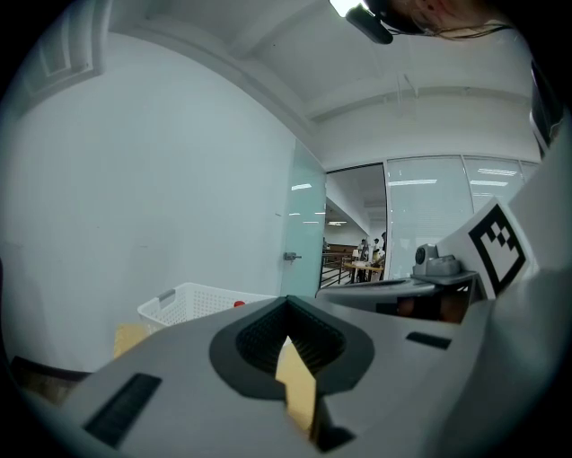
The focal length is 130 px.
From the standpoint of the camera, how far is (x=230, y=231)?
1.003m

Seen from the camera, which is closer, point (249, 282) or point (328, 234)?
point (249, 282)

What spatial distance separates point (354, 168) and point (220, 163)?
74.72 inches

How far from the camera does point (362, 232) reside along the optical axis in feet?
13.423

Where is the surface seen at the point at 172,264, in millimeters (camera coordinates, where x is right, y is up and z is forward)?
(-698, -219, 684)

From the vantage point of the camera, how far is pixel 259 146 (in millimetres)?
1180

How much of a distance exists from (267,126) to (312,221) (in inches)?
49.49

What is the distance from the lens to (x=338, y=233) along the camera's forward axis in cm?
453.8

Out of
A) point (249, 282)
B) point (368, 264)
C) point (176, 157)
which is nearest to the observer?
point (176, 157)

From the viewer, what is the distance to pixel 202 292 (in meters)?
0.434

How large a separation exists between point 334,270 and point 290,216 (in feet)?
9.424

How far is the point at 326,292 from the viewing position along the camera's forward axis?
0.370 feet

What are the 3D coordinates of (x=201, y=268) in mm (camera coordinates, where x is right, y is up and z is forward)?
(-580, -275, 828)

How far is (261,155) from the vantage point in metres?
1.211

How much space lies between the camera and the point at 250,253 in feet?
3.766

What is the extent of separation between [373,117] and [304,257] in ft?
8.408

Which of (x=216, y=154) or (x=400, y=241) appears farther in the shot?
(x=400, y=241)

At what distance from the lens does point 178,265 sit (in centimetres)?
71.0

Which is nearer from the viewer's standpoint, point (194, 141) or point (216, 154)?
point (194, 141)

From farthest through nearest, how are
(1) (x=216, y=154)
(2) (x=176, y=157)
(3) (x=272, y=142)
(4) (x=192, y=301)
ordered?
(3) (x=272, y=142)
(1) (x=216, y=154)
(2) (x=176, y=157)
(4) (x=192, y=301)

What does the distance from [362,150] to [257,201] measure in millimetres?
1850

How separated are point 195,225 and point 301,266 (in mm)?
1186

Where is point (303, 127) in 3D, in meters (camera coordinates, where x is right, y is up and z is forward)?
(0.303, 1.807, 2.091)
